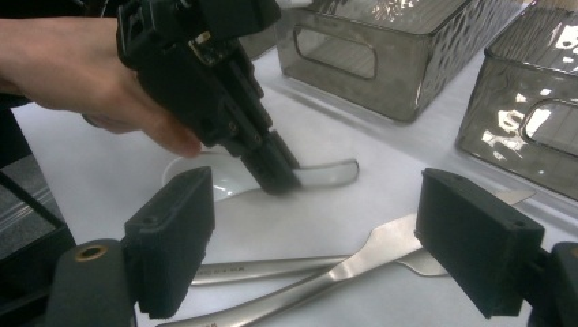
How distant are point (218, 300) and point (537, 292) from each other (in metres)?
0.153

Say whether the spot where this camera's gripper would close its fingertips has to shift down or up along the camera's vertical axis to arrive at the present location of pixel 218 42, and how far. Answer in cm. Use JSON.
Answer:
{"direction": "up", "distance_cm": 7.5}

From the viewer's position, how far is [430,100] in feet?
0.810

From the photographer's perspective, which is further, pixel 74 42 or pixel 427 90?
pixel 427 90

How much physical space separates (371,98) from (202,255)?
0.204 meters

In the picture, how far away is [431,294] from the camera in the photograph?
15.8 centimetres

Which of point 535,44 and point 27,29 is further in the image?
point 535,44

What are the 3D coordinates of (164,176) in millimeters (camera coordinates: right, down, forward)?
(-102, 11, 244)

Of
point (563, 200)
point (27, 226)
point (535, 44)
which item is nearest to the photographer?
point (563, 200)

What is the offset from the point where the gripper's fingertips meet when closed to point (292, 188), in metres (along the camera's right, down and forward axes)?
(-0.006, 0.012, 0.103)

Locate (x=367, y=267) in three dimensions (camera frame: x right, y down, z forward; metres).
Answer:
(0.044, 0.059, 0.166)

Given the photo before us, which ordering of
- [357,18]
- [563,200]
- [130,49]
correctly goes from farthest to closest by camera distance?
1. [357,18]
2. [563,200]
3. [130,49]

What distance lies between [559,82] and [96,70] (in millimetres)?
238

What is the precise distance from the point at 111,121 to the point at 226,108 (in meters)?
0.077

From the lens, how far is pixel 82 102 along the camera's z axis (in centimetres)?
16.0

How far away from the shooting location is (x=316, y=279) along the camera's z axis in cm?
16.5

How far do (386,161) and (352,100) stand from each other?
73 mm

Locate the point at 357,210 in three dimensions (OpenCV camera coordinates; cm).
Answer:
(4.6, 3.2, 19.9)

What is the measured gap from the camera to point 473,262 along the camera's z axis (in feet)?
0.252

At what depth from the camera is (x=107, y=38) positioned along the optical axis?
6.17 inches

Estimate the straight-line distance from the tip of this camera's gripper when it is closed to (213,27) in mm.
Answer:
89

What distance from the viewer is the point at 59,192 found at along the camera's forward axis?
249 mm

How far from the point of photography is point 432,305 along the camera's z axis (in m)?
0.155

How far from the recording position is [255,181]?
227mm

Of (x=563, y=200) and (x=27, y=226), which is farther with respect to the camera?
(x=27, y=226)

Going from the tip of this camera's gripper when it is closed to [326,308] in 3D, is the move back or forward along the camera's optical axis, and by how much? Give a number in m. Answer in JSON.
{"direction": "forward", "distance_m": 0.049}

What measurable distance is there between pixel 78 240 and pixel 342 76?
0.795 feet
